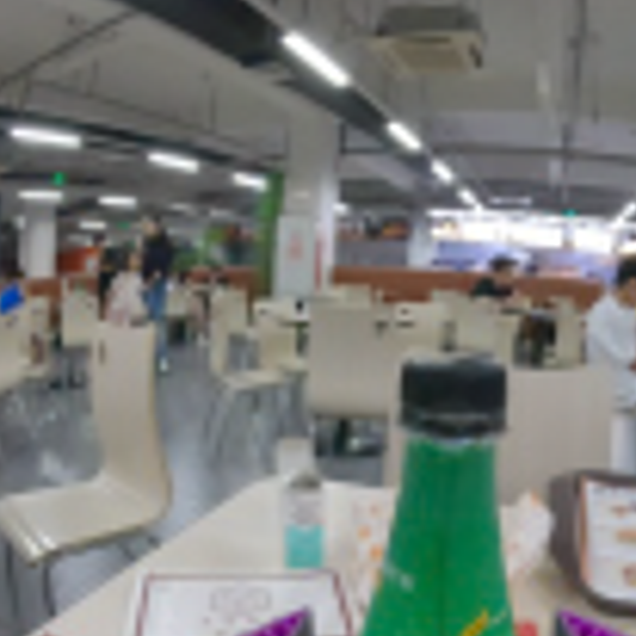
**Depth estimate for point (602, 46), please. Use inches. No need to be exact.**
169 inches.

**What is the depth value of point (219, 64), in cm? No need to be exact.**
About 560 centimeters from the camera.

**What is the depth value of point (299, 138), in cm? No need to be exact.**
Estimated at 773 centimeters.

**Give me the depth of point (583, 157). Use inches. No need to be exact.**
Approximately 274 inches.

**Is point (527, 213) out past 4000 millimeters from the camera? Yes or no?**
Yes

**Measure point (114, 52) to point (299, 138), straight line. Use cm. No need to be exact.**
Close to 336 centimeters.

